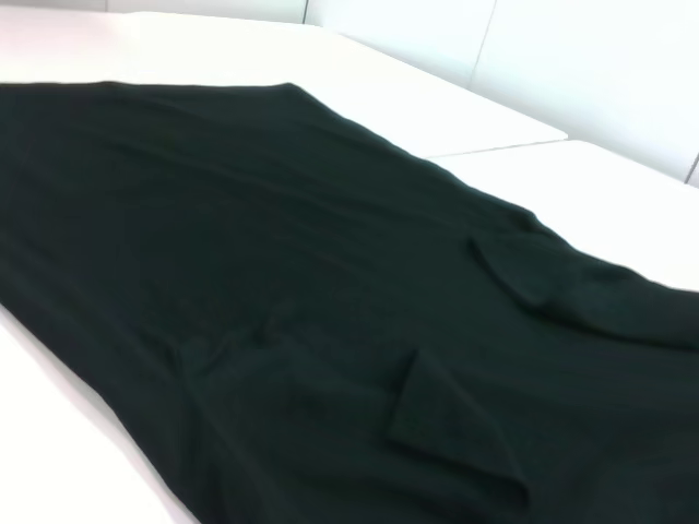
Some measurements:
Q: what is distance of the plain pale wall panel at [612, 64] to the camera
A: About 95.3 centimeters
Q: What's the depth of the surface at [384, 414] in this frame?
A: About 33.3 centimeters
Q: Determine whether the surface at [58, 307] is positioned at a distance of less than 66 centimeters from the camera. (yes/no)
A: Yes
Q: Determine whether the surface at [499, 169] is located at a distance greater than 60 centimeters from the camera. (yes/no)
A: Yes
